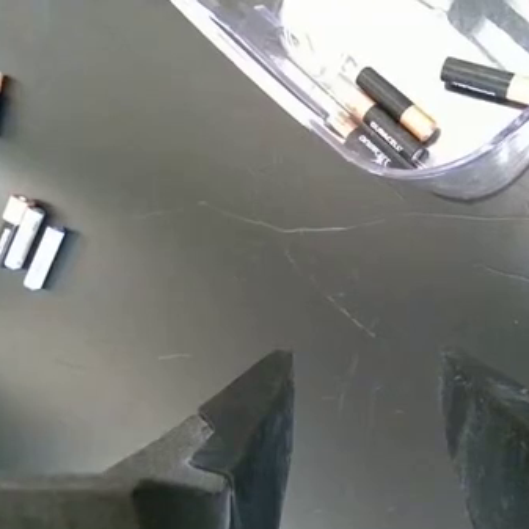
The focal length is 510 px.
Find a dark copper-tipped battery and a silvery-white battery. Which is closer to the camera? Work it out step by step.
Dark copper-tipped battery: pixel (377, 87), depth ≈ 23.0 cm
Silvery-white battery: pixel (29, 228), depth ≈ 31.9 cm
Comparison: 23.0 < 31.9
Answer: dark copper-tipped battery
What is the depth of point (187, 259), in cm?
28.5
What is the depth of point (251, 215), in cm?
26.9
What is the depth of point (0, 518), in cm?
3.7
